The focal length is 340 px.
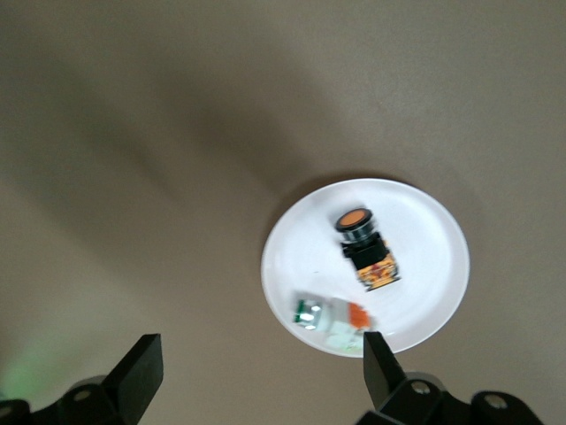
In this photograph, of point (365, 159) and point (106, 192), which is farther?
point (106, 192)

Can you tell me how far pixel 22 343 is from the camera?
1.336 feet

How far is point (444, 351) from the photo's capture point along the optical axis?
35.1 centimetres

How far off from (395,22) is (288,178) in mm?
147

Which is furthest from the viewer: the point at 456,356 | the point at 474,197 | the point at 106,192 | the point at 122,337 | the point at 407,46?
the point at 122,337

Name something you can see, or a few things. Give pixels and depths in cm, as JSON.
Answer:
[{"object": "plate", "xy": [424, 266], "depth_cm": 31.4}]

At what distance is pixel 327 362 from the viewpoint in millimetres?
371

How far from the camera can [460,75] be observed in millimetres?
264

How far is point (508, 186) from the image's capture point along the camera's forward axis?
288 millimetres

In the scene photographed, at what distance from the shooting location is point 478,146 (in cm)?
28.0

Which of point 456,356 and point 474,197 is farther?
point 456,356

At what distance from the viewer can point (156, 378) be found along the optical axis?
0.470 feet

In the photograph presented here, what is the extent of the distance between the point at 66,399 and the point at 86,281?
0.305 meters

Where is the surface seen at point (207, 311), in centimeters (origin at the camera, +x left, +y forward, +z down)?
(8.3, 36.3, 10.3)

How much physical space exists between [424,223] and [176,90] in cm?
24.3

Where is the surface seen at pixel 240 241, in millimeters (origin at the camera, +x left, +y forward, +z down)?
(43, 332, 26)

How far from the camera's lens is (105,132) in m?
0.308

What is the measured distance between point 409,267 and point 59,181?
344mm
